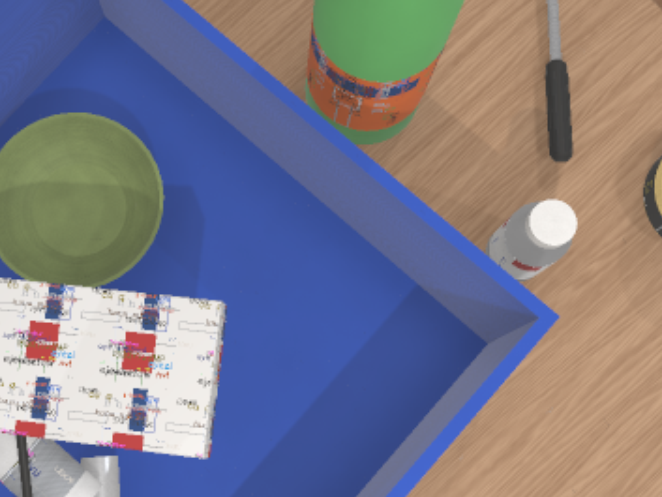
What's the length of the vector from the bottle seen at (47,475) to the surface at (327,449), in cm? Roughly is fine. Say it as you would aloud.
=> twenty centimetres
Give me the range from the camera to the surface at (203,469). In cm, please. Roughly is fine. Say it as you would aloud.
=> eighty-six centimetres
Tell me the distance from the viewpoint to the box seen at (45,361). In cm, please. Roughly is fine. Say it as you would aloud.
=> seventy-three centimetres
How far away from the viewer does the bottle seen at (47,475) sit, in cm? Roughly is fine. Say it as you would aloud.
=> seventy-nine centimetres
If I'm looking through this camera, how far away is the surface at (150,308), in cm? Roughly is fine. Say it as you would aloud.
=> seventy-four centimetres
